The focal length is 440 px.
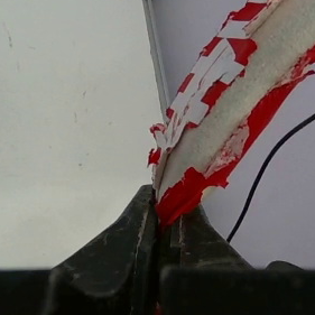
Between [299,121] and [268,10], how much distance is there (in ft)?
2.049

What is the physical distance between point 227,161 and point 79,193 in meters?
0.530

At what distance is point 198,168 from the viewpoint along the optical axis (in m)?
0.106

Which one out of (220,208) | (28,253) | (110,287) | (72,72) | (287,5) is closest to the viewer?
(110,287)

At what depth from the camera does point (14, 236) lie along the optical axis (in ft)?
1.767

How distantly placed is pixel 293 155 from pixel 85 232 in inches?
13.57

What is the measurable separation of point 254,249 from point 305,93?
0.276m

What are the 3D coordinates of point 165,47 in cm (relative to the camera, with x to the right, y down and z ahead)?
(1.6, -21.7, 86.9)

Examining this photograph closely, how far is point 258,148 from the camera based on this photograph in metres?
0.739

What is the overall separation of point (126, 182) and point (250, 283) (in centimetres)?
65.5

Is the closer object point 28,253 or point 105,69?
point 28,253

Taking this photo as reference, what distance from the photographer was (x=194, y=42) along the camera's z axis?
0.822m

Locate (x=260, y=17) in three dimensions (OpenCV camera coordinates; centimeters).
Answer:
(2.4, -3.2, 9.9)

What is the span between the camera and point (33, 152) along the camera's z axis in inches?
22.83

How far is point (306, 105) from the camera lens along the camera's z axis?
26.79 inches

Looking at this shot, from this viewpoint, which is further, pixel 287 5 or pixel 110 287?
pixel 287 5

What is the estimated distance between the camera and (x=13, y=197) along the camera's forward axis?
548 millimetres

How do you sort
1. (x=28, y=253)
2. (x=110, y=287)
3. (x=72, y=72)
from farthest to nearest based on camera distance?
(x=72, y=72), (x=28, y=253), (x=110, y=287)

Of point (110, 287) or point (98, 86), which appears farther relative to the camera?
point (98, 86)

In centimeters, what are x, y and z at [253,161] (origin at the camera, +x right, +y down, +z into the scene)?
(16.6, 0.6, 74.6)

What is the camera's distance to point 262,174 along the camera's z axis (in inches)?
28.93

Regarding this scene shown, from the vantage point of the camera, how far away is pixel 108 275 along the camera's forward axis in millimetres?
79
